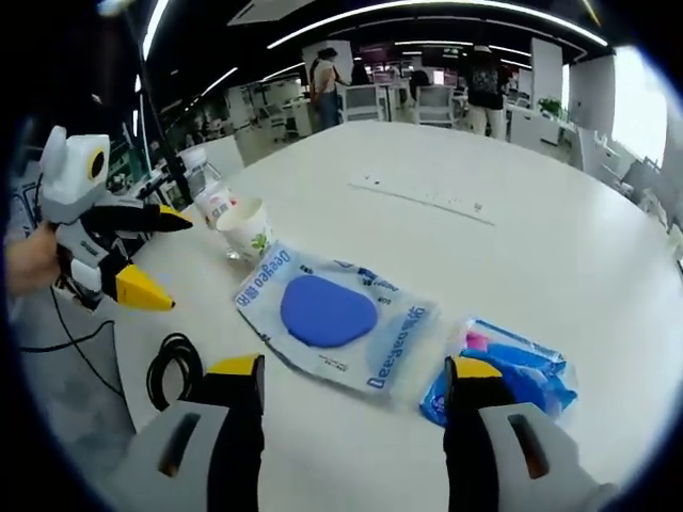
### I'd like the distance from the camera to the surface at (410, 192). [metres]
0.388 m.

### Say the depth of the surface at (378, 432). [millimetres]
143 mm.

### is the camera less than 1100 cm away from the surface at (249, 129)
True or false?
True.

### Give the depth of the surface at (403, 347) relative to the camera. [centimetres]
17.2 cm.

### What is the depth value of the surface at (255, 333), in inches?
8.9 in.

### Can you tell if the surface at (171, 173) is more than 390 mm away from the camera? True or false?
True.

